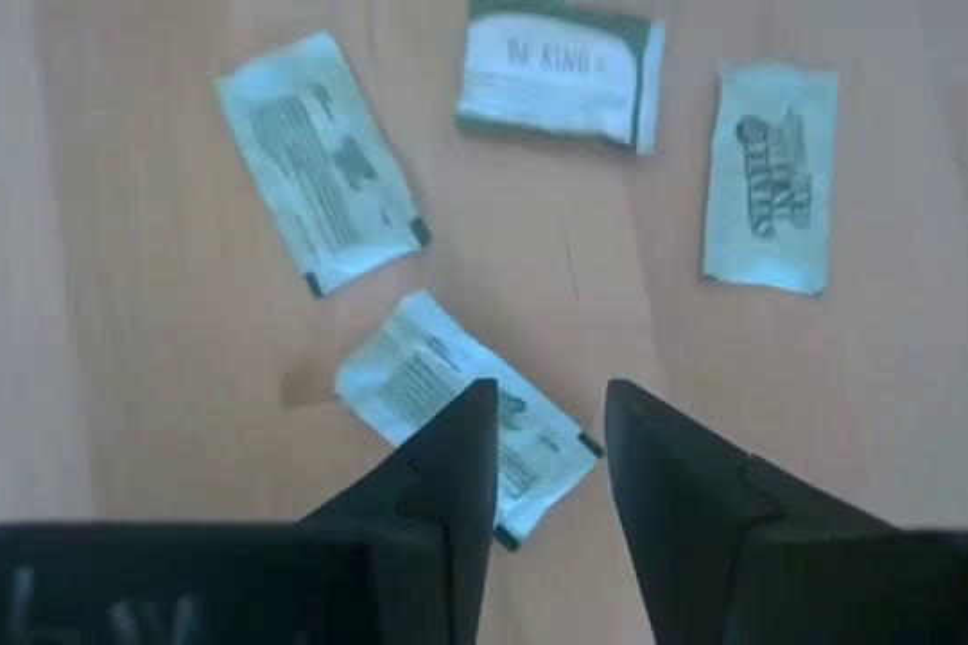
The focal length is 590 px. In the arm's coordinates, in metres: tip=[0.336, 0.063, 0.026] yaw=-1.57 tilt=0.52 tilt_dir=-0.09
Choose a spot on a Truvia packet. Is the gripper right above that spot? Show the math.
Truvia packet: at (311, 140)
Going straight down, the gripper lands at: (527, 417)
Gap right in the image ≈ -0.055 m
Gap up in the image ≈ 0.068 m
Image right, in the arm's axes = (cos(yaw), sin(yaw)) = (cos(-1.57), sin(-1.57)) = (0.001, -1.000)
Image up, in the arm's axes = (-sin(yaw), cos(yaw)) = (1.000, 0.001)
Move = gap right · image right + gap up · image up = -0.055 · (0.001, -1.000) + 0.068 · (1.000, 0.001) = (0.068, 0.055) m
Goal = tip + move = (0.336, 0.063) + (0.068, 0.055) = (0.404, 0.118) m
Length of the move = √(0.068² + 0.055²) = 0.087 m
Lined up (within 0.02 m)? 0.087 ≥ 0.02, so no
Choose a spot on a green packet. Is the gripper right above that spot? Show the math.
Green packet: at (561, 61)
Going straight down, the gripper lands at: (527, 417)
Gap right in the image ≈ 0.008 m
Gap up in the image ≈ 0.091 m
Image right, in the arm's axes = (cos(yaw), sin(yaw)) = (cos(-1.57), sin(-1.57)) = (0.001, -1.000)
Image up, in the arm's axes = (-sin(yaw), cos(yaw)) = (1.000, 0.001)
Move = gap right · image right + gap up · image up = 0.008 · (0.001, -1.000) + 0.091 · (1.000, 0.001) = (0.091, -0.008) m
Goal = tip + move = (0.336, 0.063) + (0.091, -0.008) = (0.427, 0.055) m
Length of the move = √(0.091² + (-0.008)²) = 0.091 m
Lined up (within 0.02 m)? 0.091 ≥ 0.02, so no
